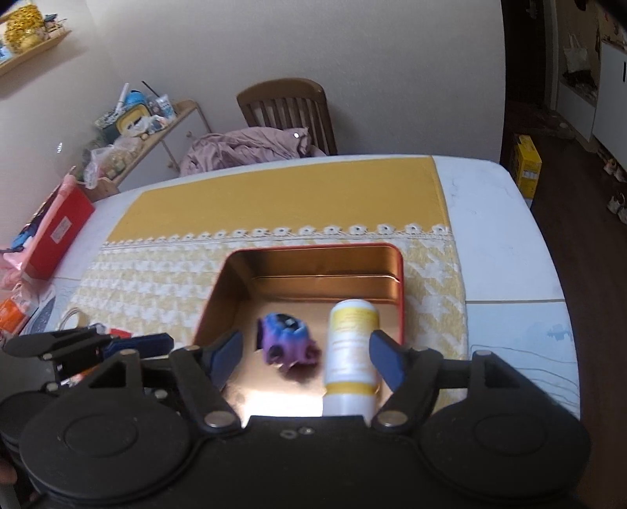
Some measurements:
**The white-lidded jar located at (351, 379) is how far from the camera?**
I'd say 20.4 cm.

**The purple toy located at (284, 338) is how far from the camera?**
I'd say 23.3 cm.

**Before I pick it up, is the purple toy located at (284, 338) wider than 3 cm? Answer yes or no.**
yes

